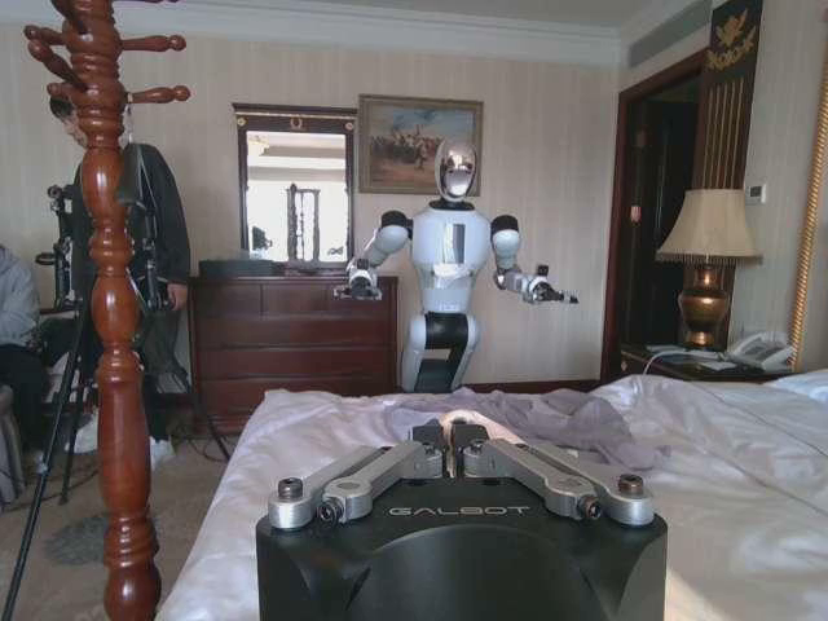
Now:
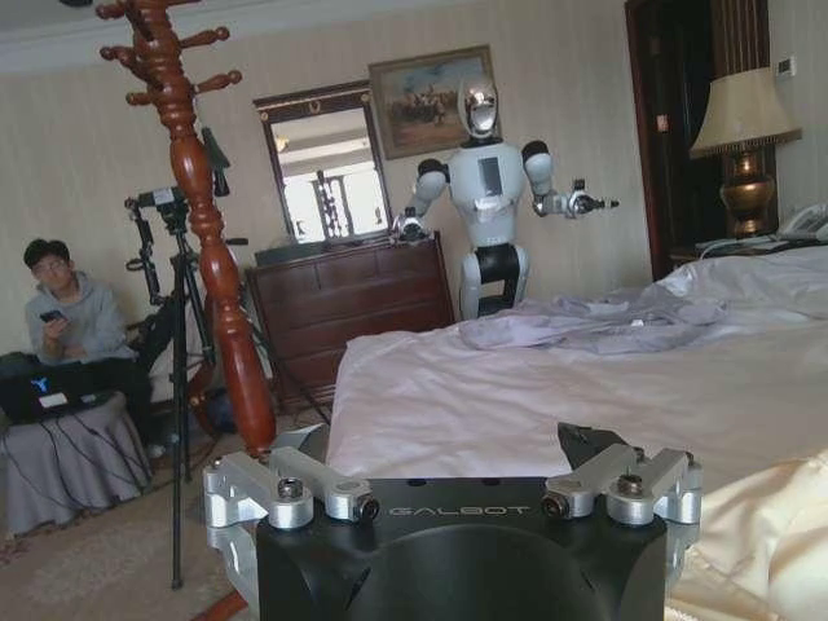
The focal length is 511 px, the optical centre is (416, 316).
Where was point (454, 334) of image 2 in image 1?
[380, 410]
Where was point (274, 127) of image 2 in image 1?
[251, 134]
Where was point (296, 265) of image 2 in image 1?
[242, 283]
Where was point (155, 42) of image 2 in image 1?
[90, 36]
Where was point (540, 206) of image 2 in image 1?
[501, 278]
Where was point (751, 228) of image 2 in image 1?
[701, 340]
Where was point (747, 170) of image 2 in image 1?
[706, 283]
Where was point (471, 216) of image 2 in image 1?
[427, 279]
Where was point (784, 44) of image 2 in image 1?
[759, 170]
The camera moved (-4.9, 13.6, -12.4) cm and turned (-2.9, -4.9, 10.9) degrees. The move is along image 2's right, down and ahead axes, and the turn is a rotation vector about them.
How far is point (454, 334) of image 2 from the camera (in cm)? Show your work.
In image 1: (380, 410)
Lens distortion: small
Corrected for the turn = (380, 410) rotated by (2.9, 4.9, -10.9) degrees = (439, 384)
Parallax in y = 384 - 334 = 50 px
Pixels from centre = 384 - 316 = 68 px
Depth = (focal length * move down - pixels from centre * move ahead) / parallax = (511 * 13.6 - 68 * (-12.4)) / 50 = (6949.6 - (-843.2)) / 50 = 7792.8 / 50 = 155.9 cm
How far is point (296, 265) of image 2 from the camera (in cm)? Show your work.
In image 1: (242, 283)
Lens distortion: small
Corrected for the turn = (242, 283) rotated by (2.9, 4.9, -10.9) degrees = (283, 287)
Parallax in y = 287 - 265 = 22 px
Pixels from centre = 287 - 316 = -29 px
Depth = (focal length * move down - pixels from centre * move ahead) / parallax = (511 * 13.6 - (-29) * (-12.4)) / 22 = (6949.6 - 359.6) / 22 = 6590 / 22 = 299.5 cm
